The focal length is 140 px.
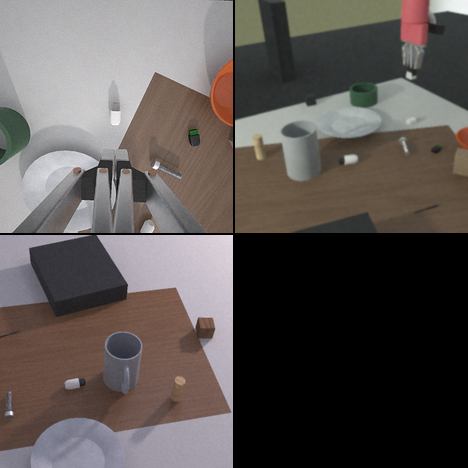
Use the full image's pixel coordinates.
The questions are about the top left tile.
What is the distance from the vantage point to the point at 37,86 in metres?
0.24

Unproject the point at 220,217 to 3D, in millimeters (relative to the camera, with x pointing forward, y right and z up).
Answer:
(300, 220, -215)

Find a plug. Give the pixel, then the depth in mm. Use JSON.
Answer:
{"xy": [115, 113], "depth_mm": 234}

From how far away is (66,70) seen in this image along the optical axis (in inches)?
9.15

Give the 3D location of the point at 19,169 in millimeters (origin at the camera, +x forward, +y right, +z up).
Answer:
(273, -193, -105)

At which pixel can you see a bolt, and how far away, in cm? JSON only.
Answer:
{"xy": [157, 165], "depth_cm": 25.1}

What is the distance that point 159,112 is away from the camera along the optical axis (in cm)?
24.9

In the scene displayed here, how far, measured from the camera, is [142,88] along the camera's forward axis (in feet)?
0.79

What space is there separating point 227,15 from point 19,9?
1.054 ft

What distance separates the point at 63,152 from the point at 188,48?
10.72 inches

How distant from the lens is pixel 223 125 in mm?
255

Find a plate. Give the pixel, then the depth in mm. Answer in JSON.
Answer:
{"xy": [52, 176], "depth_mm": 271}

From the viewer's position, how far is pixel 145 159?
269mm

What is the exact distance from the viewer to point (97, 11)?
0.702ft

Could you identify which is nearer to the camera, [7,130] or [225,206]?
[7,130]

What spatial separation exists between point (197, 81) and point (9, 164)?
381mm

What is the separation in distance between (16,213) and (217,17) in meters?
0.52

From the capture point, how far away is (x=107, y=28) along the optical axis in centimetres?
21.9
